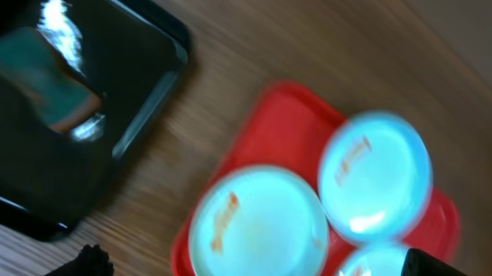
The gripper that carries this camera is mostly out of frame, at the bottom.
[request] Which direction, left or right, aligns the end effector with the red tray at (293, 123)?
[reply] right
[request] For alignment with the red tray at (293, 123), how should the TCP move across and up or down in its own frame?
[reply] 51 mm right / 58 mm down
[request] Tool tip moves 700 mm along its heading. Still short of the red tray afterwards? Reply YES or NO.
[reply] NO
